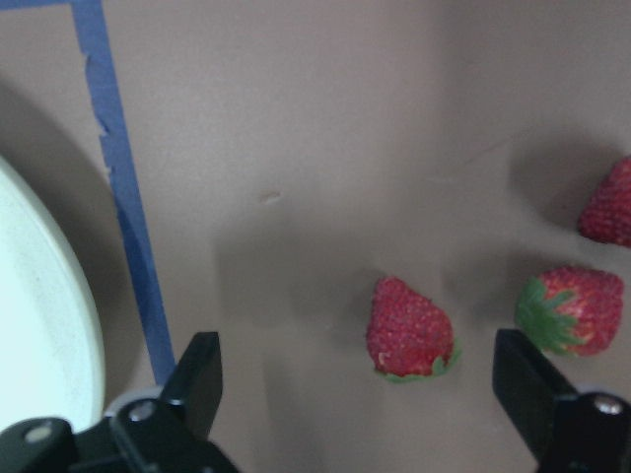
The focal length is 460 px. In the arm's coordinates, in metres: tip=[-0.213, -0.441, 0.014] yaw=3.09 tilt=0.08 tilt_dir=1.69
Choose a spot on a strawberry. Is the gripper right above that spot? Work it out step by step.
Strawberry: pixel (568, 312)
Spot straight below the gripper: (353, 323)
Error right in the picture ≈ 0.067 m
Error up in the picture ≈ 0.015 m
Picture right, in the arm's axes = (cos(yaw), sin(yaw)) = (cos(3.09), sin(3.09)) = (-0.999, 0.052)
Picture up, in the arm's axes = (-sin(yaw), cos(yaw)) = (-0.052, -0.999)
Move = error right × picture right + error up × picture up = 0.067 × (-0.999, 0.052) + 0.015 × (-0.052, -0.999) = (-0.068, -0.012) m
Goal = tip + move = (-0.213, -0.441) + (-0.068, -0.012) = (-0.281, -0.453) m
Length of the move = √((-0.068)² + (-0.012)²) = 0.069 m
Lined up (within 0.02 m)? 0.069 ≥ 0.02, so no
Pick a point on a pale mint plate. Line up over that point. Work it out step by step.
Pale mint plate: pixel (51, 340)
Spot straight below the gripper: (353, 323)
Error right in the picture ≈ -0.108 m
Error up in the picture ≈ 0.001 m
Picture right, in the arm's axes = (cos(yaw), sin(yaw)) = (cos(3.09), sin(3.09)) = (-0.999, 0.052)
Picture up, in the arm's axes = (-sin(yaw), cos(yaw)) = (-0.052, -0.999)
Move = error right × picture right + error up × picture up = -0.108 × (-0.999, 0.052) + 0.001 × (-0.052, -0.999) = (0.108, -0.007) m
Goal = tip + move = (-0.213, -0.441) + (0.108, -0.007) = (-0.105, -0.448) m
Length of the move = √(0.108² + (-0.007)²) = 0.108 m
Lined up to begin with (within 0.02 m)? 0.108 ≥ 0.02, so no
